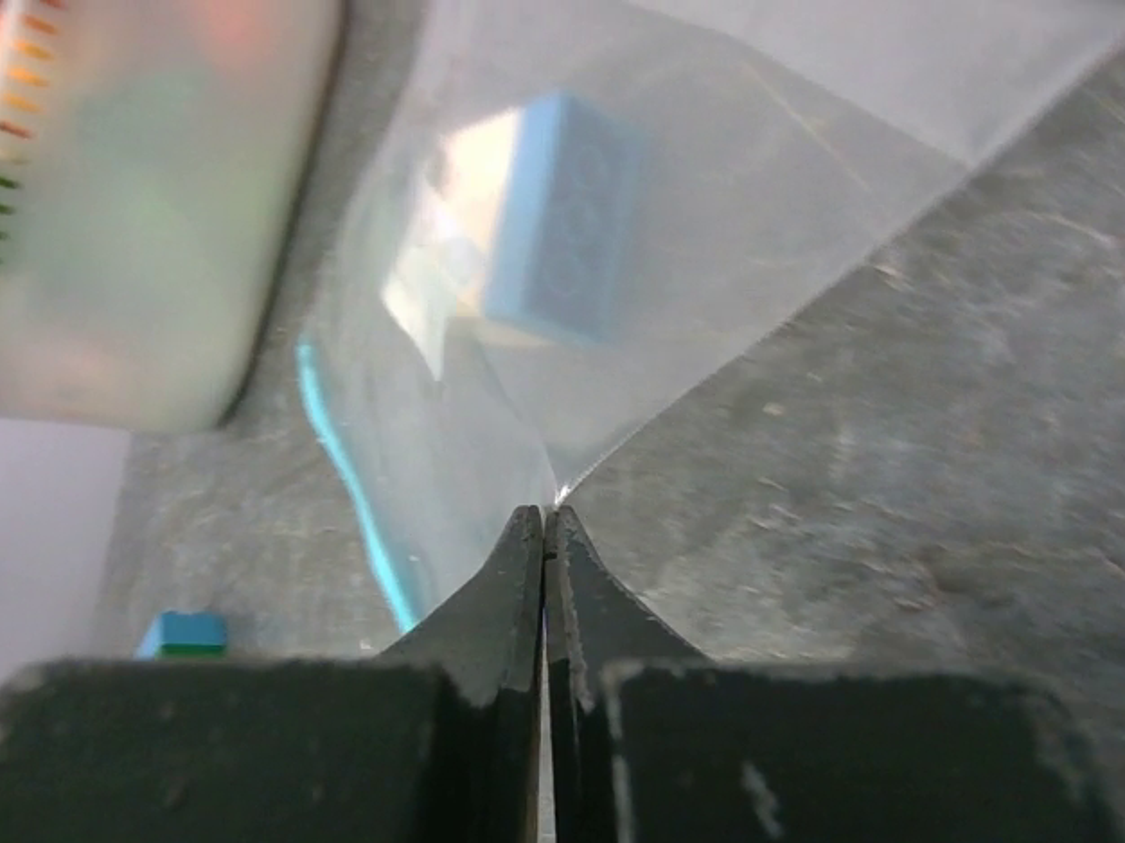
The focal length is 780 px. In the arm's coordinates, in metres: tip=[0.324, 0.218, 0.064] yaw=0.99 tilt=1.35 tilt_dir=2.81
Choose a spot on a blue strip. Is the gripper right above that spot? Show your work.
Blue strip: pixel (380, 558)
Where the gripper would land: (712, 556)
Offset right in the picture ~ -0.155 m
Offset up in the picture ~ 0.023 m
Picture right, in the arm's axes = (cos(yaw), sin(yaw)) = (cos(0.99), sin(0.99)) = (0.549, 0.836)
Picture up, in the arm's axes = (-sin(yaw), cos(yaw)) = (-0.836, 0.549)
Move = offset right * picture right + offset up * picture up = -0.155 * (0.549, 0.836) + 0.023 * (-0.836, 0.549) = (-0.104, -0.117) m
Goal = tip + move = (0.324, 0.218) + (-0.104, -0.117) = (0.220, 0.101) m
Length of the move = sqrt((-0.104)**2 + (-0.117)**2) = 0.157 m
Lined up (within 0.02 m)? 0.157 >= 0.02, so no
